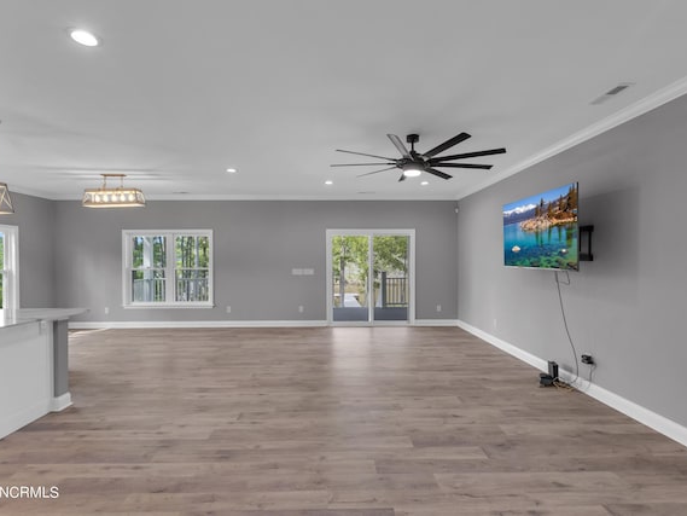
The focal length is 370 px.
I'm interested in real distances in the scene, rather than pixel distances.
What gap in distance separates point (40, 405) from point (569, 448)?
4.44m

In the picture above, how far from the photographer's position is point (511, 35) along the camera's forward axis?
2181 mm

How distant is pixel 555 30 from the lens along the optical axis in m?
2.13

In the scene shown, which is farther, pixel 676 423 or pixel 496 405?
pixel 496 405

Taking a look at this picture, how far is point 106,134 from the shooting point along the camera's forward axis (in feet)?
12.4

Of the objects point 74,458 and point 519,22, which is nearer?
point 519,22

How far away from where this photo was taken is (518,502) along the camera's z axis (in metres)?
2.16

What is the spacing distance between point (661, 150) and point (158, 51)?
3.84 m

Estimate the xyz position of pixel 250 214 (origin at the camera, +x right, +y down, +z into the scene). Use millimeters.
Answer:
(-1943, -903, 7645)

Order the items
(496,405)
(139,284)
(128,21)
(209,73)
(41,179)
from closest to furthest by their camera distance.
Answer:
1. (128,21)
2. (209,73)
3. (496,405)
4. (41,179)
5. (139,284)

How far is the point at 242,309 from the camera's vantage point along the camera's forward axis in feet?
25.0

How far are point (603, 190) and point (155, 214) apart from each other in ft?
24.7

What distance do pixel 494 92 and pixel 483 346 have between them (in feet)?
13.7

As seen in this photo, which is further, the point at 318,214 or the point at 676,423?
the point at 318,214

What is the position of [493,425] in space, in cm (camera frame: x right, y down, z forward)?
(125, 141, 311)

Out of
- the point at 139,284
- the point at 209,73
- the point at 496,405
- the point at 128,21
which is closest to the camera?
the point at 128,21

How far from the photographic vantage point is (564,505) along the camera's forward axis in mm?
2129

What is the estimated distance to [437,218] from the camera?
305 inches

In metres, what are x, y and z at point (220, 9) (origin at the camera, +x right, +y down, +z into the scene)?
(-0.64, -1.30, 1.91)

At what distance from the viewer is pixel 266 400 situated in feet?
12.0

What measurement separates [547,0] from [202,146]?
141 inches

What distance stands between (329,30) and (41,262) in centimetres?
780

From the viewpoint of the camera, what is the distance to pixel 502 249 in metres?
5.67
